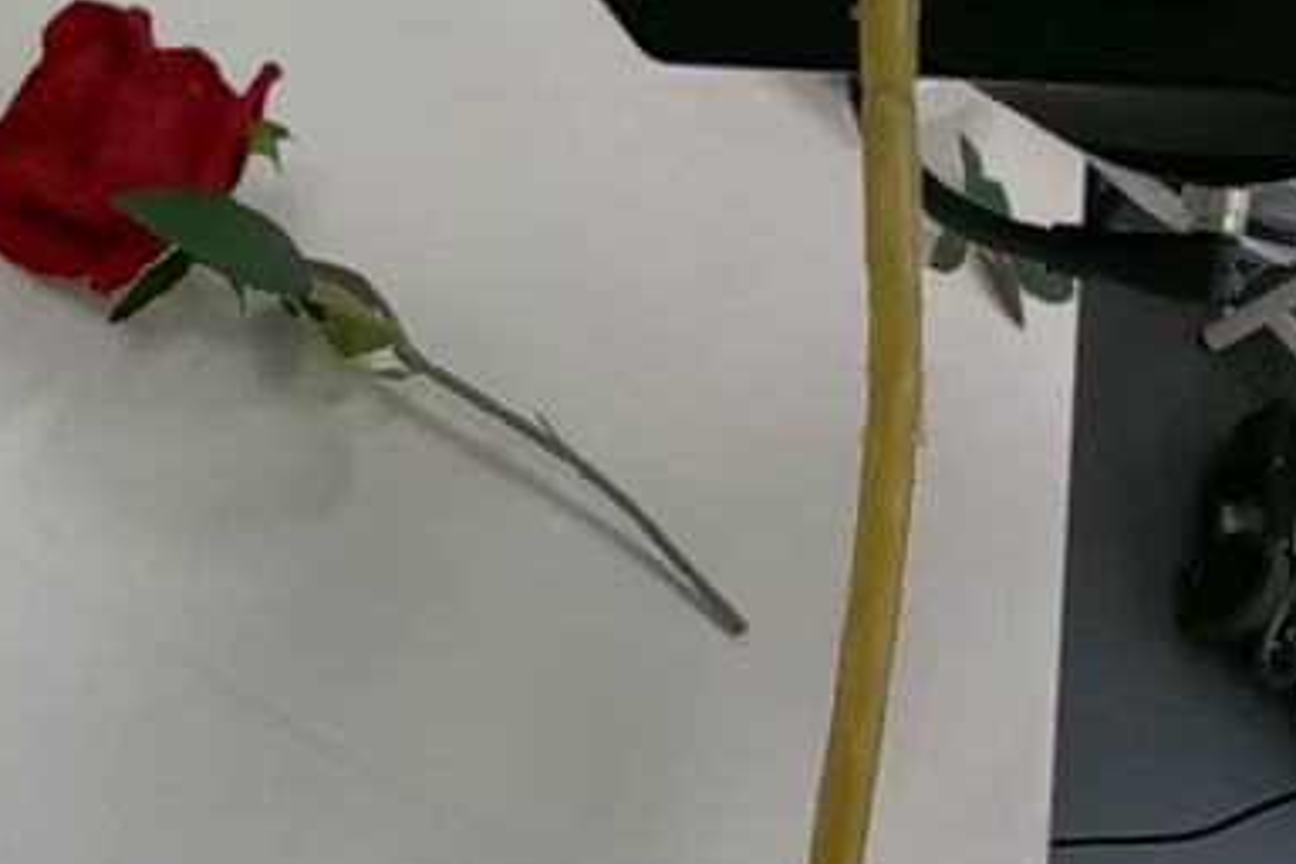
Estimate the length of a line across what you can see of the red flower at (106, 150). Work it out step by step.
Actual span ≈ 7.5 cm
Edge pixels: (55, 275), (154, 35)
Span in pixels = √((154 − 55)² + (275 − 35)²) = 260 px
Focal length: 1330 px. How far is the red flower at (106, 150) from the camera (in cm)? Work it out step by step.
Distance from the camera = focal length × actual span / span in pixels = 1330 × 7.5 / 260 = 38.4 cm
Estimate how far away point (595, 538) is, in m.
0.486
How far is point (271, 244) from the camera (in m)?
0.388
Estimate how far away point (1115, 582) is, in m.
2.230
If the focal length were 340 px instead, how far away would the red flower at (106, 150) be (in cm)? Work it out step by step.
Distance from the camera = focal length × actual span / span in pixels = 340 × 7.5 / 260 = 9.8 cm
